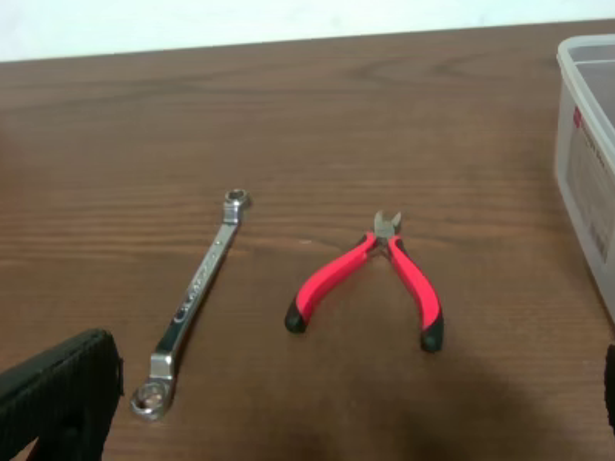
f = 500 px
Tool tip moves 4 in along its heading. Still short of the pliers afterwards? Format: JSON
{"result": true}
Where's the pliers relative to the claw, left or right? Format: JSON
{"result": "right"}
Which direction, up or down in its own view, must the hand go to point right at the wrench at (153, 393)? Format: JSON
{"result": "down"}
Estimate how far the wrench at (153, 393) sits to the left or right of the gripper tips. (in inches) Roughly is fine. Format: JSON Count right as positive.
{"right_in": -4}
